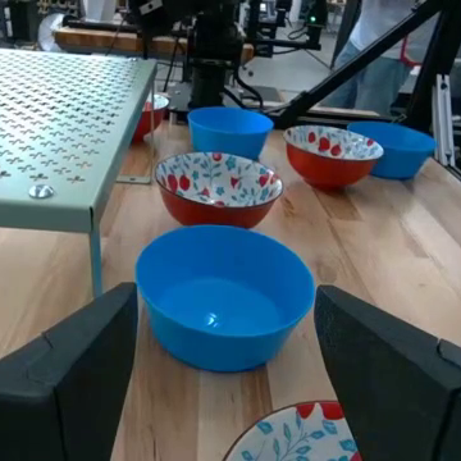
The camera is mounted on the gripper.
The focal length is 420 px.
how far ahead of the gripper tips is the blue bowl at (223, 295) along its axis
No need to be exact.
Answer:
Looks like 196 millimeters.
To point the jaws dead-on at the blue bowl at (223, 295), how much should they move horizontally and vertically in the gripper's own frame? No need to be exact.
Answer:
Move 11 millimeters right and 102 millimeters down.
